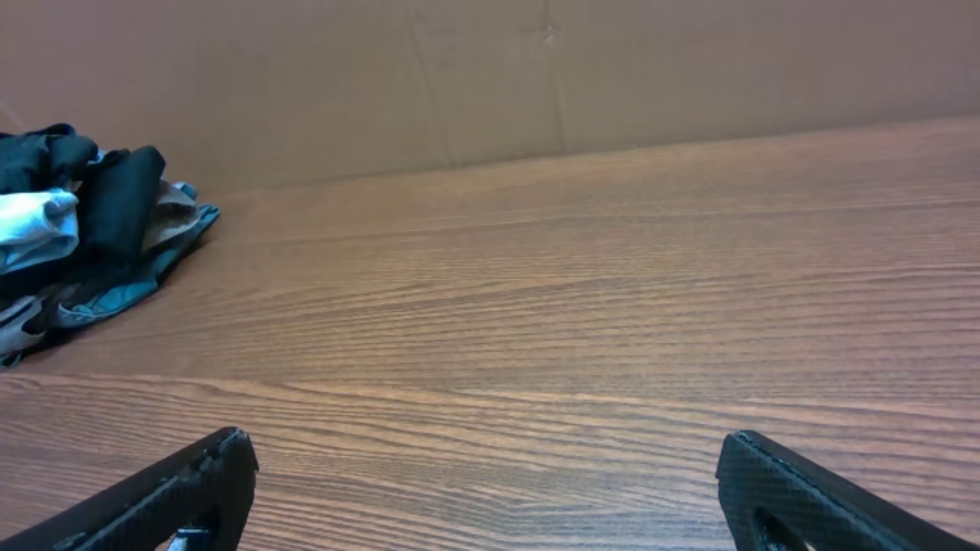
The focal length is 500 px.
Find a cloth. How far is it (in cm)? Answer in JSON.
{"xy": [39, 221], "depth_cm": 41.9}
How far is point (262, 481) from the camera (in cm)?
30.6
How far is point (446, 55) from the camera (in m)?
0.575
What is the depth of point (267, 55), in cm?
61.2
